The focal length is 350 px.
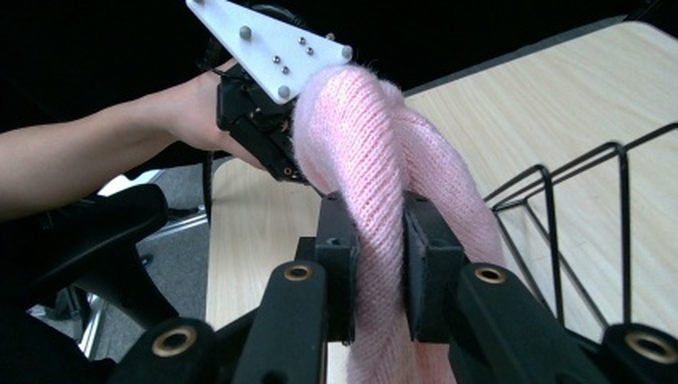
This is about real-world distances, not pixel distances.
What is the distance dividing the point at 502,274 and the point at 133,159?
1.174ft

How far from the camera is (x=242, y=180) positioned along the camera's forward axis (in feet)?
1.496

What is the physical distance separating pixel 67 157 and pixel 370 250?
358 millimetres

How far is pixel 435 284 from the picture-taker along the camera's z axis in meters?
0.074

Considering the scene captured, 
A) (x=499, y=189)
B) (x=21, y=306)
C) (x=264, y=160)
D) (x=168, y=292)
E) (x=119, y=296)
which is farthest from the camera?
(x=168, y=292)

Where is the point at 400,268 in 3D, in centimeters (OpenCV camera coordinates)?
(1.6, 1.9, 8.7)

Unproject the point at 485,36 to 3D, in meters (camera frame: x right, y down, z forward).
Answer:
(0.494, -0.524, 1.162)

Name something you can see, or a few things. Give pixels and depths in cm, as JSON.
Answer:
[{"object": "pink knit cloth", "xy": [376, 160], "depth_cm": 9.0}]

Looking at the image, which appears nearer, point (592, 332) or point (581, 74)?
point (592, 332)

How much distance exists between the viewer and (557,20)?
1.185 metres

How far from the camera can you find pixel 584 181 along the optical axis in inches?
12.91

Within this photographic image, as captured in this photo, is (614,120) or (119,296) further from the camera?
(119,296)

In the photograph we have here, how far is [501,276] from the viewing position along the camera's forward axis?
0.224 feet

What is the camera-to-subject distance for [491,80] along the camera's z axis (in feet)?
1.464

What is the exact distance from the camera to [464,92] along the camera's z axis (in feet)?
1.466

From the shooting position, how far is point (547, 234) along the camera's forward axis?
0.306 m

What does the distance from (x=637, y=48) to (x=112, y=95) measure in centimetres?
117.5

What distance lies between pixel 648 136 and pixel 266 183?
39.6cm
